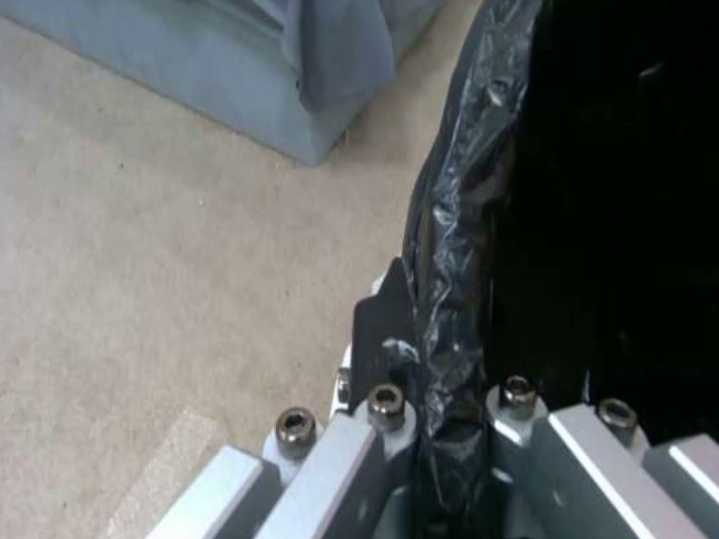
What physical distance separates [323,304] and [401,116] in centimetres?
32.7

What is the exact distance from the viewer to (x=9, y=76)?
2.783 ft

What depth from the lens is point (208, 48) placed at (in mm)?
671

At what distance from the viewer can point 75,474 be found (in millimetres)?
460

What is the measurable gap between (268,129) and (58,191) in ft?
1.079

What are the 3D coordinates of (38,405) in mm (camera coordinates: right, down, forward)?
(-365, 116, 501)

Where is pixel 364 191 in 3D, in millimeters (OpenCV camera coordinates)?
(9, -88, 679)

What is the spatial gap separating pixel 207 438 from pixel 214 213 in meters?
0.271

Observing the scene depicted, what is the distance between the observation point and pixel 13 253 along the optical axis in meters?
0.621

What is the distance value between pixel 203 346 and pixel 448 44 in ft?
2.132

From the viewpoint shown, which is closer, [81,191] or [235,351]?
[235,351]

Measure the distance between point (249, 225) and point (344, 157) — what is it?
17.8cm

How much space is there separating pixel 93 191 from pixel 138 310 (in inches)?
8.42

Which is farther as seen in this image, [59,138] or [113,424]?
[59,138]

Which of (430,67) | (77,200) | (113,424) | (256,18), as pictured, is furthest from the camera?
(430,67)

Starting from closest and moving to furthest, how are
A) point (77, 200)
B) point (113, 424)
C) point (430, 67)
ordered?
point (113, 424) → point (77, 200) → point (430, 67)

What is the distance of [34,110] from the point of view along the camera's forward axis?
794 millimetres

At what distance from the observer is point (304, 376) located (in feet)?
1.698

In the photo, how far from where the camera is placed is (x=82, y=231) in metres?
0.641

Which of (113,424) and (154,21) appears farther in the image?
(154,21)

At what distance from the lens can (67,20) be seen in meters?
0.828

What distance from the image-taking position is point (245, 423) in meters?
0.489

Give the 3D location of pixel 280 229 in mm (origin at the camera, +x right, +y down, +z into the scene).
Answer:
(-111, -42, 640)
